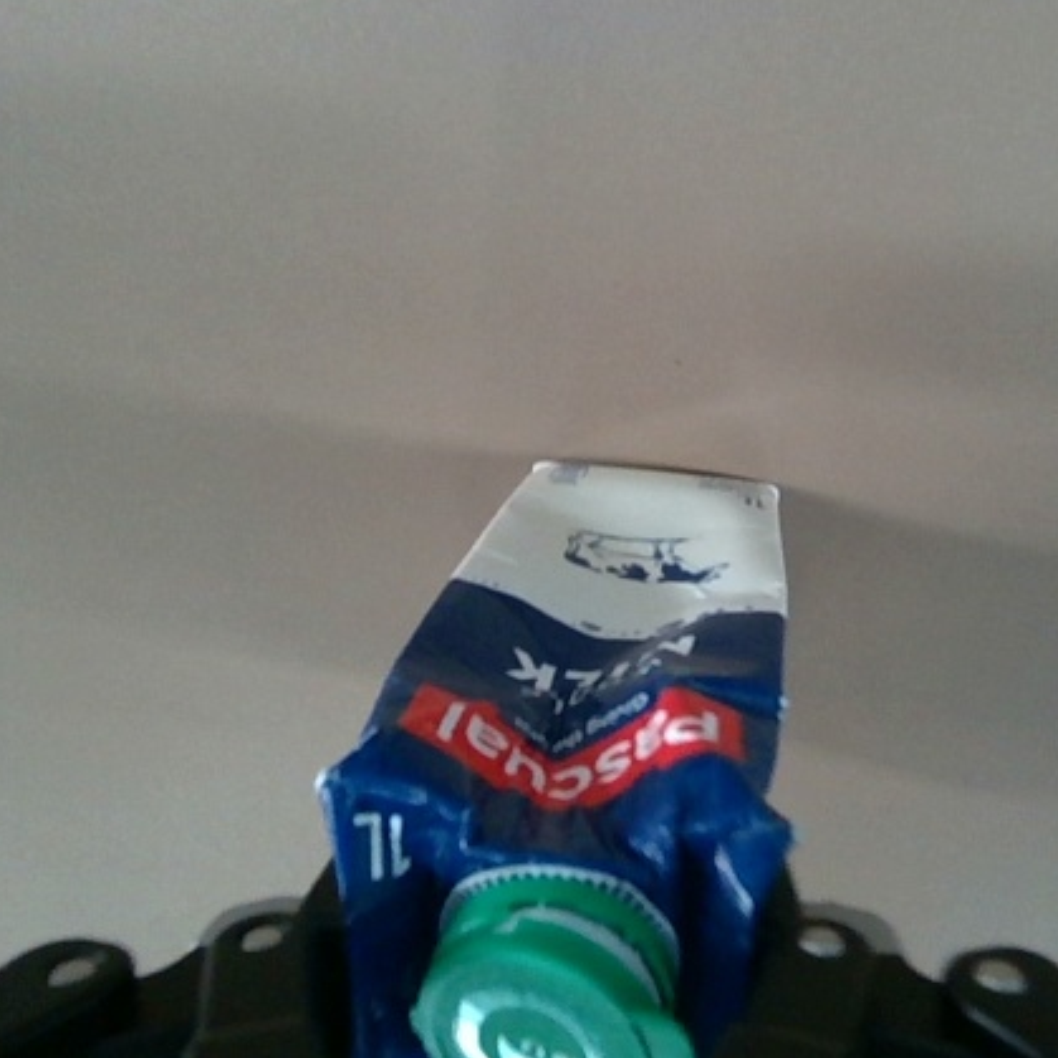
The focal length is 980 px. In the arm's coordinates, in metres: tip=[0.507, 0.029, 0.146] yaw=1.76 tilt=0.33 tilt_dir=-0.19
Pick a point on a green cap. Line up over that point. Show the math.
Green cap: pixel (561, 1013)
Going straight down, the gripper lands at: (658, 502)
Gap right in the image ~ 0.008 m, ignoring height (the point only appears left of the landing spot because of the viewpoint)
Gap up in the image ~ 0.025 m, ignoring height (the point only appears below the landing spot because of the viewpoint)
Image right, in the arm's axes = (cos(yaw), sin(yaw)) = (cos(1.76), sin(1.76)) = (-0.188, 0.982)
Image up, in the arm's axes = (-sin(yaw), cos(yaw)) = (-0.982, -0.188)
Move = gap right * image right + gap up * image up = 0.008 * (-0.188, 0.982) + 0.025 * (-0.982, -0.188) = (-0.026, 0.003) m
New position = tip + move = (0.507, 0.029) + (-0.026, 0.003) = (0.481, 0.032) m
Length of the move = sqrt((-0.026)**2 + 0.003**2) = 0.026 m
Lined up already (within 0.02 m)? 0.026 >= 0.02, so no
